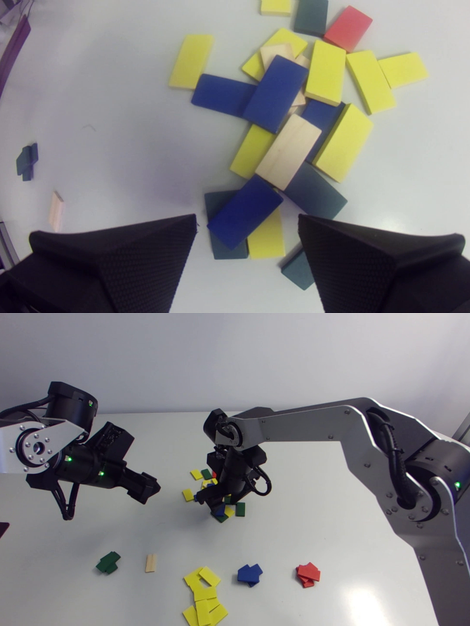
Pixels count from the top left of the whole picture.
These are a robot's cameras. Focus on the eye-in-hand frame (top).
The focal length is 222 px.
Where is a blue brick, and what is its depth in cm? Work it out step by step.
Location: (244, 211)
Edges: (231, 198), (258, 226)
Span in the image = √((258 − 231)² + (226 − 198)²) = 39 px
Actual span ≈ 2.1 cm
Depth = focal length × actual span / span in the image = 222 × 2.1 / 39 = 12.0 cm
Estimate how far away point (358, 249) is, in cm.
6.4
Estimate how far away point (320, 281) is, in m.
0.090
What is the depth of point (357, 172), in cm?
12.1
